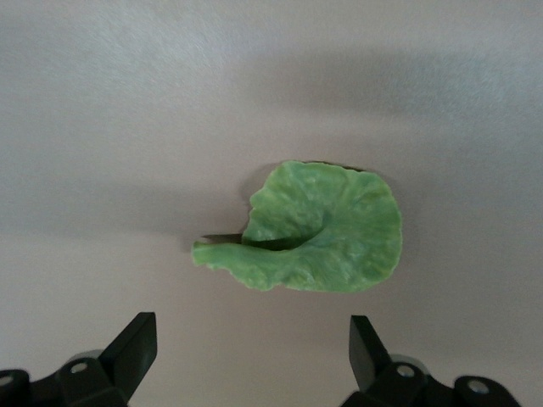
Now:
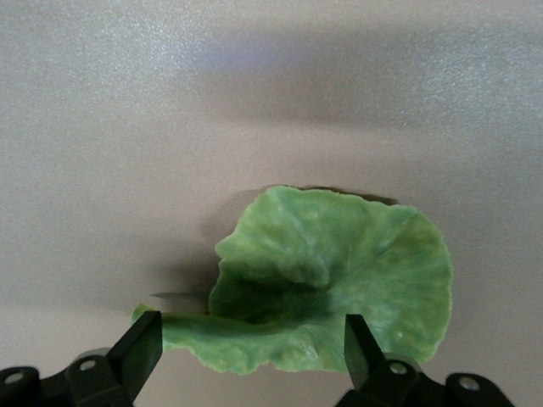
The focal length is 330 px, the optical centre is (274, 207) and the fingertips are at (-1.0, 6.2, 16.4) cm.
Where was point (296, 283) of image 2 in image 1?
[301, 225]
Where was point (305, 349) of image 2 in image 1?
[305, 276]
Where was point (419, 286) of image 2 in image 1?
[381, 229]
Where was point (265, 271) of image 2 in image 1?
[280, 216]
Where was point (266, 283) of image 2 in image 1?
[281, 224]
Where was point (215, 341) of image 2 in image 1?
[247, 263]
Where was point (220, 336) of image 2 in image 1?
[249, 260]
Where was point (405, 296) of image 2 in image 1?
[372, 236]
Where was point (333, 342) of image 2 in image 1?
[324, 269]
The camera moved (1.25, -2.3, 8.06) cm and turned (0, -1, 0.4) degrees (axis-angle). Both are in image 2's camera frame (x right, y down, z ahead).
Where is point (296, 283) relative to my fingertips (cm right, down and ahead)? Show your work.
In image 1: (301, 225)
Lens distortion: small
Without the rotation = (301, 225) rotated by (0, 1, -0.4) degrees = (307, 225)
Parallax in y = 225 − 283 = -58 px
Pixels from centre = 225 − 207 = 18 px
Depth = (focal length × move down − pixels from centre × move ahead) / parallax = (330 × (-2.3) − 18 × 8.06) / (-58) = (-759 − 145.08) / (-58) = -904.08 / (-58) = 15.6 cm
Right of the camera = (x − centre x) × depth / focal length = (296 − 274) × 15.6 / 330 = 1.0 cm
Down from the camera = (y − centre y) × depth / focal length = (283 − 207) × 15.6 / 330 = 3.6 cm
Offset = (right, down, depth) − fingertips = (1.0, 3.6, 15.6) − (-1.0, 6.2, 16.4) = (2.0, -2.6, -0.8) cm
Would closing now pinch that exact spot? no
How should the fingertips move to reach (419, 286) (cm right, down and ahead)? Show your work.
In image 1: (381, 229)
Lens distortion: small
Without the rotation = (381, 229) rotated by (0, 1, -0.4) degrees = (388, 228)
Parallax in y = 228 − 286 = -58 px
Pixels from centre = 228 − 207 = 21 px
Depth = (focal length × move down − pixels from centre × move ahead) / parallax = (330 × (-2.3) − 21 × 8.06) / (-58) = (-759 − 169.26) / (-58) = -928.26 / (-58) = 16.0 cm
Right of the camera = (x − centre x) × depth / focal length = (419 − 274) × 16.0 / 330 = 7.0 cm
Down from the camera = (y − centre y) × depth / focal length = (286 − 207) × 16.0 / 330 = 3.8 cm
Offset = (right, down, depth) − fingertips = (7.0, 3.8, 16.0) − (-1.0, 6.2, 16.4) = (8.0, -2.4, -0.4) cm
Would closing now pinch that exact spot? no
